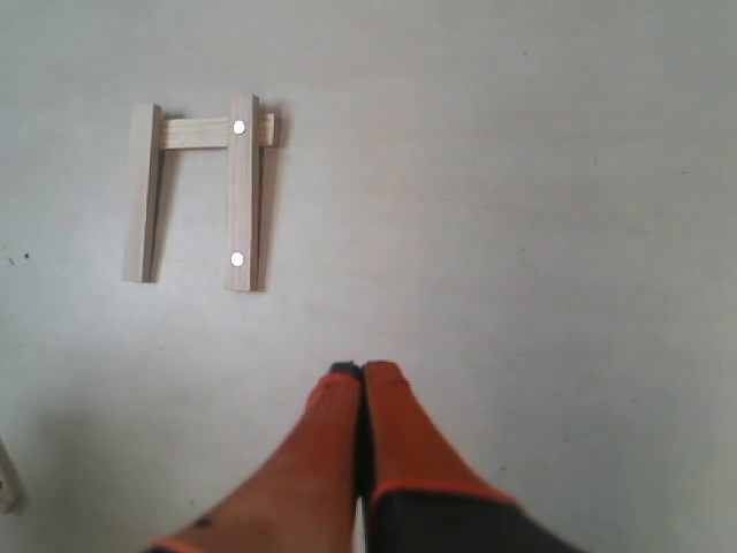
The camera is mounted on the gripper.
**The surface at (660, 32) is how far from the camera?**
24.1 cm

**Please report the distance between the lens and the surface at (409, 57).**
29.0 cm

**What is the distance between the camera and the surface at (632, 262)?**
23.6 cm

**Which one is deeper in the image, the surface at (643, 453) or the surface at (461, 498)?**
the surface at (643, 453)

**What is the distance between the camera and the surface at (357, 115)?**
30.0 cm

**Looking at this photo, what's the depth of the surface at (39, 214)?**
39.8 cm

